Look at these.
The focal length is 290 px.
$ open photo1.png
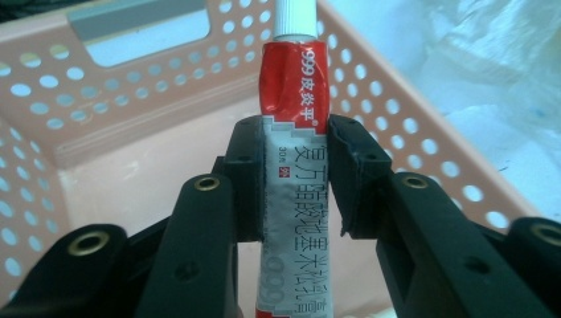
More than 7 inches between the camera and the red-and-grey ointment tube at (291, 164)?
no
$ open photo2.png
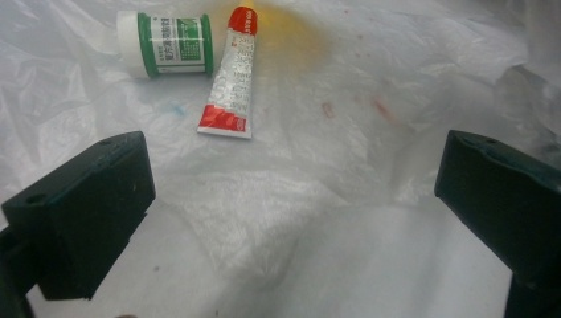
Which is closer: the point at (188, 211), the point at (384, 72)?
the point at (188, 211)
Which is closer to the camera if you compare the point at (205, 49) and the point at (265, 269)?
the point at (265, 269)
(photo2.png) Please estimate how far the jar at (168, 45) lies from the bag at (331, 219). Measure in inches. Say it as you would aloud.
six inches
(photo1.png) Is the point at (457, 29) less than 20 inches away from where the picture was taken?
yes
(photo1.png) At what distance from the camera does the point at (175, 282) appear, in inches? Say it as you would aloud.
two inches
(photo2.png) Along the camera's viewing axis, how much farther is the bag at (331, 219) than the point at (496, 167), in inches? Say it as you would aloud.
four inches
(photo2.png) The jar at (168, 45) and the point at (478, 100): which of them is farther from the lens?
the point at (478, 100)
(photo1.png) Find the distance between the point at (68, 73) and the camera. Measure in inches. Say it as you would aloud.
seven inches
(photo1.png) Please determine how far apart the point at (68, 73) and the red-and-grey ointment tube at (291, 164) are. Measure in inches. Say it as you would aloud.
seven inches
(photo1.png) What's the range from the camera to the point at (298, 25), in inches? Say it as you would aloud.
three inches
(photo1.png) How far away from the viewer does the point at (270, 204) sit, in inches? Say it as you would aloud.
four inches
